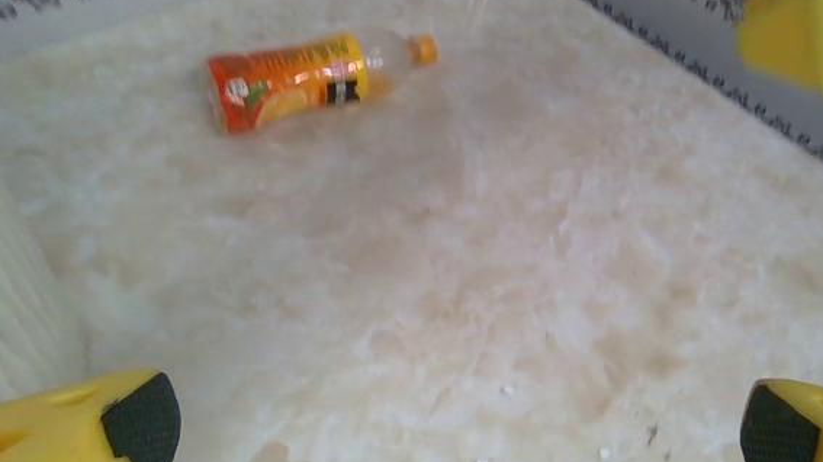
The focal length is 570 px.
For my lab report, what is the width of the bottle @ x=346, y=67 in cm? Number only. 5.4
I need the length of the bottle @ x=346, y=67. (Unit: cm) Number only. 20.7
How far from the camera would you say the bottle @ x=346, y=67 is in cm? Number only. 47.7
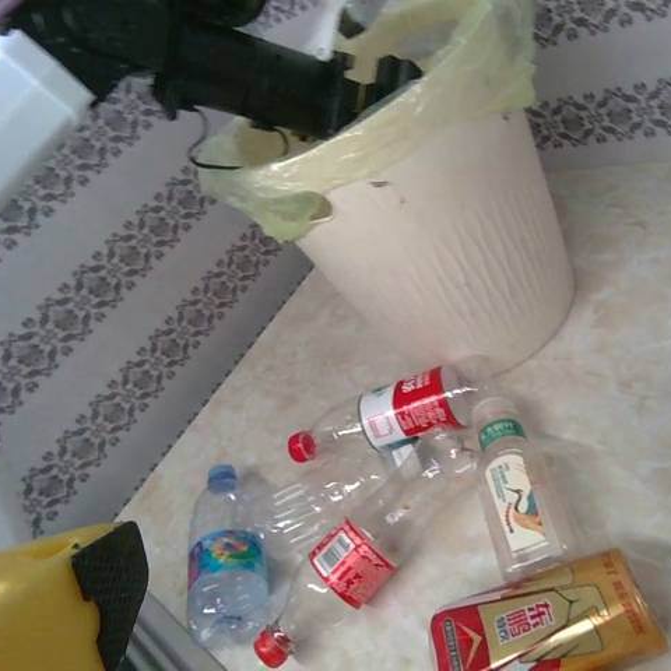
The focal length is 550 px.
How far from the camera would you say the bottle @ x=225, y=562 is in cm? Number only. 49.0
